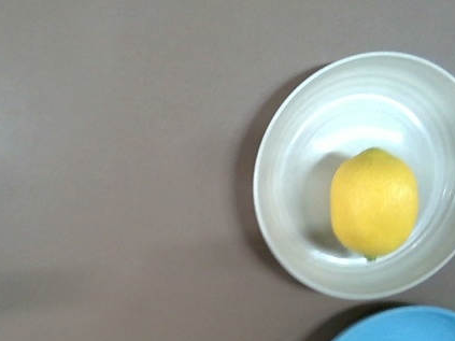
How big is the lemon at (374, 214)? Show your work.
Actual size ≈ 8.5 cm
Endpoints: (374, 147), (374, 258)
Apparent size = 258 − 147 = 111 px
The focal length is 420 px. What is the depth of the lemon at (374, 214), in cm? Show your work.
Distance from the camera = focal length × actual size ÷ apparent size = 420 × 8.5 ÷ 111 = 32.2 cm
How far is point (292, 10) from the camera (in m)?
0.327
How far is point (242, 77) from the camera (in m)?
0.335
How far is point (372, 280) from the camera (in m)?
0.361
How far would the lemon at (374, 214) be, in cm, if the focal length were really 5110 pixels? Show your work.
Distance from the camera = focal length × actual size ÷ apparent size = 5110 × 8.5 ÷ 111 = 391.3 cm
